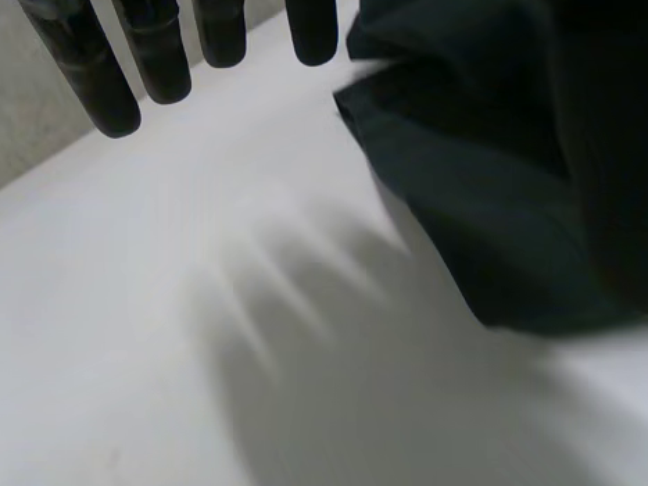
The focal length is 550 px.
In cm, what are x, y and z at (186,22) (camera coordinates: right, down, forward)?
(-17.1, -27.4, 67.7)

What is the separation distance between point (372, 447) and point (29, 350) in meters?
0.225

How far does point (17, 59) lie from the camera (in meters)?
0.623

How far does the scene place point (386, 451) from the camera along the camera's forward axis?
0.167m

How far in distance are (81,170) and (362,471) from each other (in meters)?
0.500

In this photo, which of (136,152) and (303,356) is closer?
(303,356)

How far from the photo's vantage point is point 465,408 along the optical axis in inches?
6.64

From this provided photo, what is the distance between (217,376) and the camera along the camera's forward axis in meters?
0.218

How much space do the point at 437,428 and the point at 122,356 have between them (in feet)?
0.516

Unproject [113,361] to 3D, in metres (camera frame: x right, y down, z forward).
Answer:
(-0.099, 0.056, 0.255)

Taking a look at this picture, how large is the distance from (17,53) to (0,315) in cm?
39.4

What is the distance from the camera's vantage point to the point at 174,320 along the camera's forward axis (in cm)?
26.1

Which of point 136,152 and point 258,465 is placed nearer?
point 258,465

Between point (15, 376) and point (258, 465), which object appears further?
point (15, 376)

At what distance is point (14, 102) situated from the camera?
63.8 centimetres

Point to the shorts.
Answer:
[487, 185]

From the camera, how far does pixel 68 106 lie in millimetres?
663

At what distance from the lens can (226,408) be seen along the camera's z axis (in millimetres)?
203
